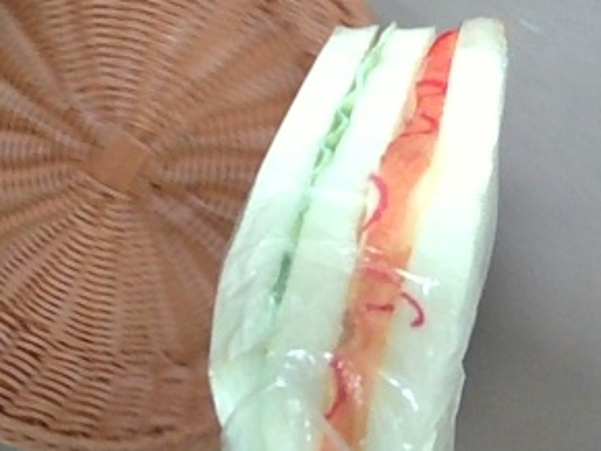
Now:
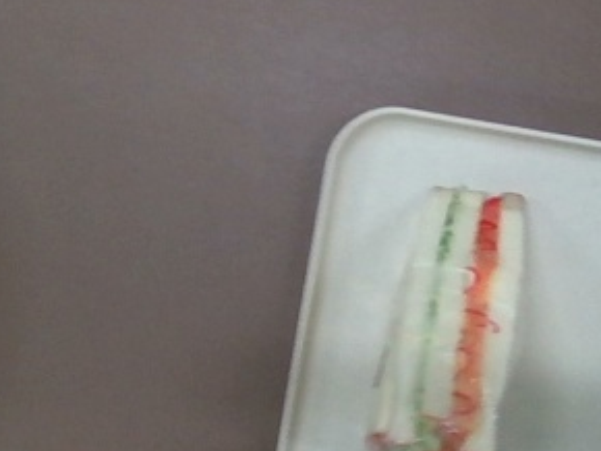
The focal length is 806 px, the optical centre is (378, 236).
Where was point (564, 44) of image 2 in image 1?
out of view
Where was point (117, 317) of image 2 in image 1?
out of view
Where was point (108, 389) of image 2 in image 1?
out of view
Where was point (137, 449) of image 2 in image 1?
out of view
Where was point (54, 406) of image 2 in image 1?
out of view
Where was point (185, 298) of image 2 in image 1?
out of view
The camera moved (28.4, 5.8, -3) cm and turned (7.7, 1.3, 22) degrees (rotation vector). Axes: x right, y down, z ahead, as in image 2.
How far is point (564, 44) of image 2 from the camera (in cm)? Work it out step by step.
Match in image 1: out of view, so can't triangulate
Depth by eye ≈ 40.7 cm
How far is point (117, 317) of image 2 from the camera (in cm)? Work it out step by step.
Match in image 1: out of view, so can't triangulate
Depth by eye ≈ 43.1 cm
